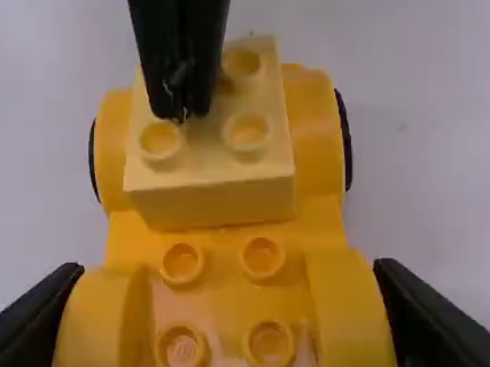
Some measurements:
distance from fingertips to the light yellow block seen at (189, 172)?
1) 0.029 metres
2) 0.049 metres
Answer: 1)
